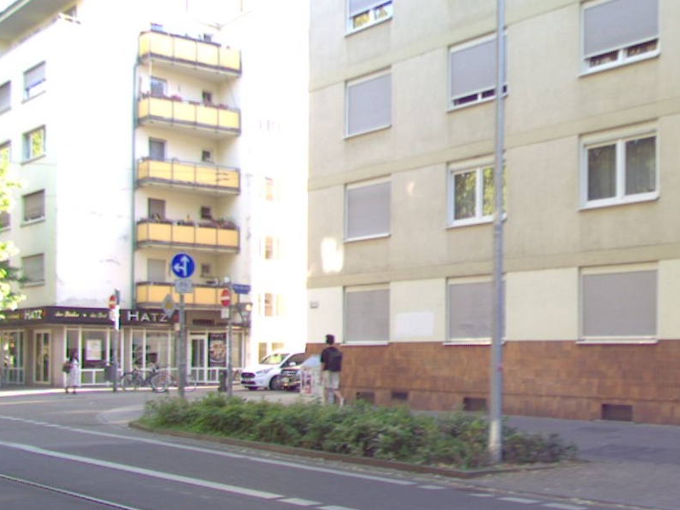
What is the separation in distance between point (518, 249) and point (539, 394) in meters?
3.21

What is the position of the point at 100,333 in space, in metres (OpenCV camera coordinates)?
(-10.30, 3.46, 40.12)

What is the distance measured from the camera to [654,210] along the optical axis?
628 inches

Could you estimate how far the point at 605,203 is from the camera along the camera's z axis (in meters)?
17.0

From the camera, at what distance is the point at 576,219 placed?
17.4m

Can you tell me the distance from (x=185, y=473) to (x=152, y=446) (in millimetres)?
4198

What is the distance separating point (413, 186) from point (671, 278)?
7.85 metres

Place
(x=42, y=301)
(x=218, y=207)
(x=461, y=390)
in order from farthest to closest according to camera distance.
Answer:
(x=218, y=207), (x=42, y=301), (x=461, y=390)

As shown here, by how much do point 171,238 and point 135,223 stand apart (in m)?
1.87

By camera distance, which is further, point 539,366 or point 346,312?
point 346,312

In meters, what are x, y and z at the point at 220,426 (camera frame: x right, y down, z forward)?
(-2.20, 3.19, 16.66)

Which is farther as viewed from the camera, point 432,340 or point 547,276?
point 432,340

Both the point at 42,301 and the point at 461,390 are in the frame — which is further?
the point at 42,301

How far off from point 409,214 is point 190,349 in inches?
912

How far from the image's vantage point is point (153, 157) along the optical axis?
43.0 m

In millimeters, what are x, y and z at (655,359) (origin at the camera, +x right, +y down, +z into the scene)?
(6074, 1934, 15580)

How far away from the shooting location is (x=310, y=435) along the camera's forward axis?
1506cm

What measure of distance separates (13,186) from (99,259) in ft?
16.4

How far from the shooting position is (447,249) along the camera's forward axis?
808 inches

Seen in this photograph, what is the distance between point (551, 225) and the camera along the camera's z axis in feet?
58.9

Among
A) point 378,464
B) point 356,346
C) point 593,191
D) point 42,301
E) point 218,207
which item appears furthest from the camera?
point 218,207

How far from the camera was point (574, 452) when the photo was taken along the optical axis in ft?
38.0

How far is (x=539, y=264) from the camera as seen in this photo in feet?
59.6
